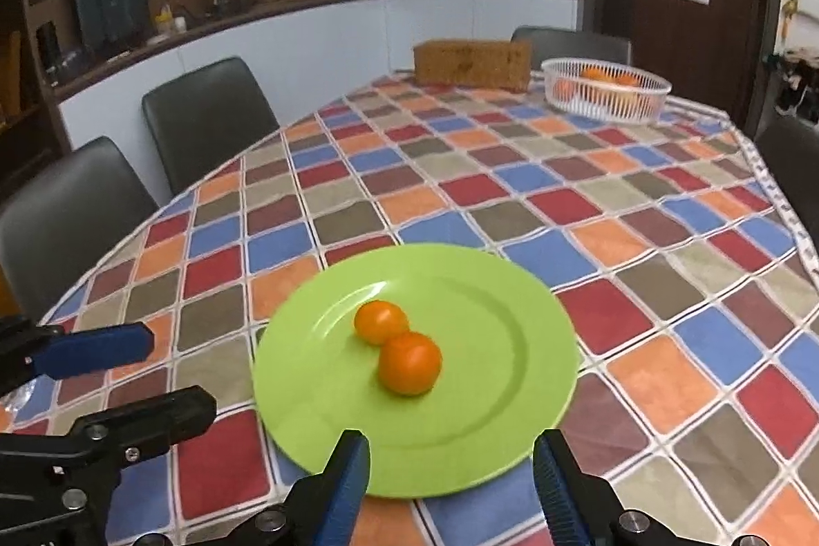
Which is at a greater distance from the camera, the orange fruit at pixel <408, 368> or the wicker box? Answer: the wicker box
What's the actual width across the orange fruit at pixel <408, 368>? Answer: 3.9 cm
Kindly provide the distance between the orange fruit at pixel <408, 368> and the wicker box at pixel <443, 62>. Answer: 81.6 cm
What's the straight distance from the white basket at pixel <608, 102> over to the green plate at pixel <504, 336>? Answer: 60.9 cm
